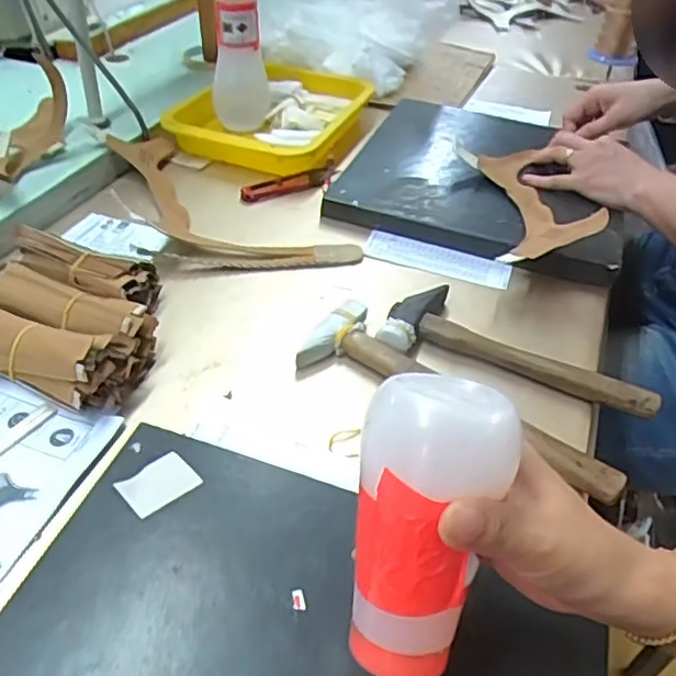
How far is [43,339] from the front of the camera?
0.450 metres

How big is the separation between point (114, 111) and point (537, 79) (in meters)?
0.647

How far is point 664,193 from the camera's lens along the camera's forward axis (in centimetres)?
62.8

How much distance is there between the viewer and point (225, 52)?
75.9 centimetres

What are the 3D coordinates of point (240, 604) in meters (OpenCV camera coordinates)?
(-0.052, 0.142, 0.346)

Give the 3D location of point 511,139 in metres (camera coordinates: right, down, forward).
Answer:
(0.214, -0.244, 0.798)

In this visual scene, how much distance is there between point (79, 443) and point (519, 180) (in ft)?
1.687

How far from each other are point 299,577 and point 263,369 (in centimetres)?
19.0

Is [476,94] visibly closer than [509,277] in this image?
No

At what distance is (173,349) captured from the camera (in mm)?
514

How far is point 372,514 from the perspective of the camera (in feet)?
0.873

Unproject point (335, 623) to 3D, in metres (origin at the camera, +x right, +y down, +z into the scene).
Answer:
(-0.001, 0.150, 0.340)

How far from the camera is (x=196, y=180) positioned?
70.7 cm

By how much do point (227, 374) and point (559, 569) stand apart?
0.293 m

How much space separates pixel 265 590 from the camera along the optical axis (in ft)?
1.156

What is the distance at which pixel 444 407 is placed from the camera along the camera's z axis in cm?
26.4

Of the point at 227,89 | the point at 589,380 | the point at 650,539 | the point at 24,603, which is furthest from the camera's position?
the point at 650,539

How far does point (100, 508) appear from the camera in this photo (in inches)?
15.02

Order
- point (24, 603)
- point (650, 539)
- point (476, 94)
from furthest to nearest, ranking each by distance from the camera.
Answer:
point (650, 539) > point (476, 94) > point (24, 603)

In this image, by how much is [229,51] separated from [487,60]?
486mm

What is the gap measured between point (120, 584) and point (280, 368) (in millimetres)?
208

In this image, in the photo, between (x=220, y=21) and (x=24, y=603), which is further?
(x=220, y=21)

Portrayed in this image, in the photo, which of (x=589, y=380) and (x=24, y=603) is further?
(x=589, y=380)
